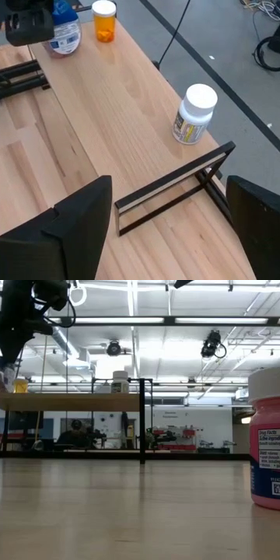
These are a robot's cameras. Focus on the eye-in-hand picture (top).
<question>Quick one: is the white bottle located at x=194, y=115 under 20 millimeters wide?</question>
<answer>no</answer>
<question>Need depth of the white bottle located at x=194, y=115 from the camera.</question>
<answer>Measured from the camera, the white bottle located at x=194, y=115 is 0.355 meters away.</answer>
